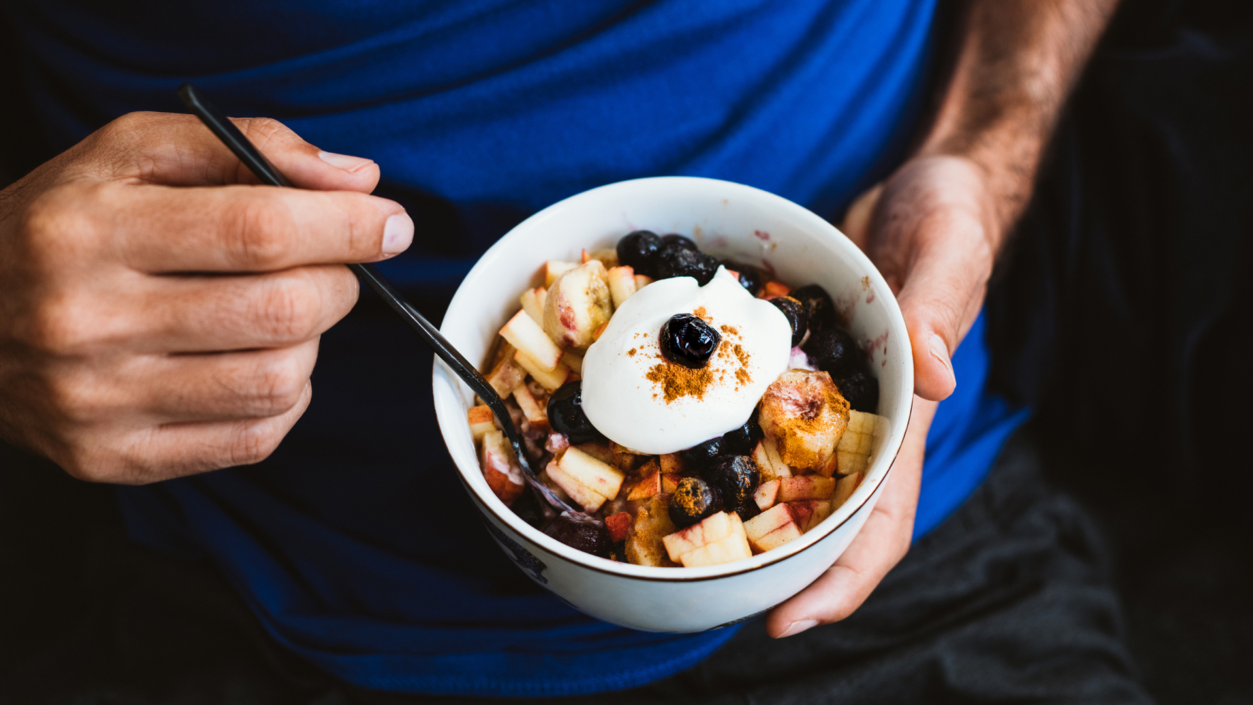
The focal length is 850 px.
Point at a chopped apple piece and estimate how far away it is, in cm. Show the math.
Pixel: (578, 305)
Opposite edges: (560, 345), (596, 260)
Apparent size = sqrt((596 - 560)**2 + (345 - 260)**2) = 92 px
True size ~ 2.8 cm
Depth = focal length * true size / apparent size = 850 * 2.8 / 92 = 25.9 cm
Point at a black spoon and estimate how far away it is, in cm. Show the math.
Pixel: (374, 282)
Opposite edges: (186, 83), (580, 512)
Apparent size = sqrt((580 - 186)**2 + (512 - 83)**2) = 582 px
True size ~ 15.7 cm
Depth = focal length * true size / apparent size = 850 * 15.7 / 582 = 22.9 cm
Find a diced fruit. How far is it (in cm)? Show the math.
Pixel: (803, 416)
Opposite edges: (796, 370), (812, 467)
Apparent size = sqrt((812 - 796)**2 + (467 - 370)**2) = 98 px
True size ~ 2.8 cm
Depth = focal length * true size / apparent size = 850 * 2.8 / 98 = 24.3 cm
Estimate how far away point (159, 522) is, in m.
0.357
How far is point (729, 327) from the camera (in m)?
0.246
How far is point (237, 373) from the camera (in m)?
0.215
